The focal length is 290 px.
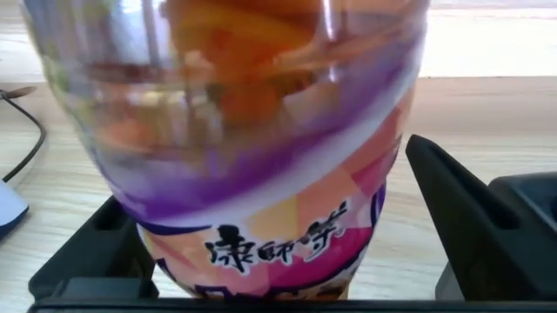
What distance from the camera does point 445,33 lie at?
0.326 metres

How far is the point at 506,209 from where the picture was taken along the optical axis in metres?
0.079

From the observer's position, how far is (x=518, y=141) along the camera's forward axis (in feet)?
0.858

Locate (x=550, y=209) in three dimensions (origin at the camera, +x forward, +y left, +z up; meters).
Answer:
(0.094, -0.091, -0.017)

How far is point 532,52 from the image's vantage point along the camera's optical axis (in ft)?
1.061

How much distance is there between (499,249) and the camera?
70 millimetres

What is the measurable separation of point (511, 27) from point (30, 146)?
57.1 centimetres

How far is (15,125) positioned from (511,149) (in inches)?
23.04

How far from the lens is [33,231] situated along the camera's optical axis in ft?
0.784

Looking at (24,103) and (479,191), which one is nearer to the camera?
(479,191)

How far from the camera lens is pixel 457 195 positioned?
0.284 feet

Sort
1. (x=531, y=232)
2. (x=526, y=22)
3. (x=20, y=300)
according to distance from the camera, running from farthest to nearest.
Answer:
(x=526, y=22) > (x=20, y=300) > (x=531, y=232)

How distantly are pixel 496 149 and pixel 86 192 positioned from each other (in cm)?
38.4

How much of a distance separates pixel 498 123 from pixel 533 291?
0.286 m

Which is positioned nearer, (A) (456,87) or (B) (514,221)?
(B) (514,221)

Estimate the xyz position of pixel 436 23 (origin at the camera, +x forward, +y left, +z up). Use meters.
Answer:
(0.321, -0.182, 0.153)

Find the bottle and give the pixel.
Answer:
(261, 130)

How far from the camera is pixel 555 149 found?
0.250 m
